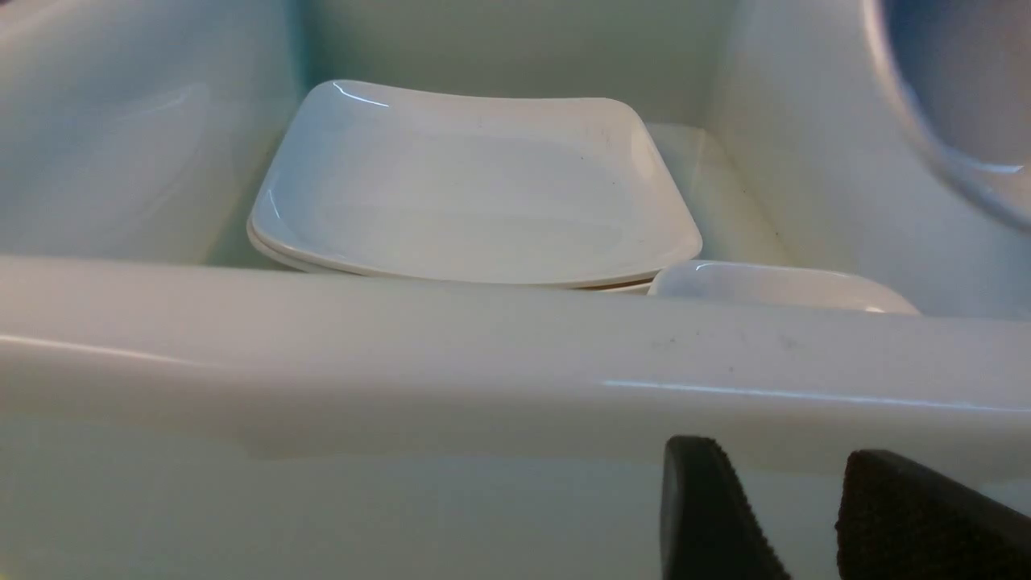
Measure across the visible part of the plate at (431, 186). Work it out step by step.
Real span: about 22.6 cm
Opposite edges: (268, 171), (682, 200)
Span in pixels = sqrt((682 - 268)^2 + (200 - 171)^2) = 415 px
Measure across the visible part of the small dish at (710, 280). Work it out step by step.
Real span: about 10.1 cm
Opposite edges: (656, 276), (900, 295)
Span in pixels = sqrt((900 - 656)^2 + (295 - 276)^2) = 245 px
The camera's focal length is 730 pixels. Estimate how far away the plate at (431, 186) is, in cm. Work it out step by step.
Depth = focal length * real span / span in pixels = 730 * 22.6 / 415 = 39.8 cm
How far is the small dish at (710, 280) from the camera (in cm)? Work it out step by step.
Depth = focal length * real span / span in pixels = 730 * 10.1 / 245 = 30.1 cm
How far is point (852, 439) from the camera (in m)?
0.109
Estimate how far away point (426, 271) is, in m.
0.364
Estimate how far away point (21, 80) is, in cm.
25.3
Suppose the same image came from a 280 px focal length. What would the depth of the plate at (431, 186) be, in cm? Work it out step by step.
Depth = focal length * real span / span in pixels = 280 * 22.6 / 415 = 15.2 cm
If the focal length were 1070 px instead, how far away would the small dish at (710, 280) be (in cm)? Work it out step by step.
Depth = focal length * real span / span in pixels = 1070 * 10.1 / 245 = 44.1 cm
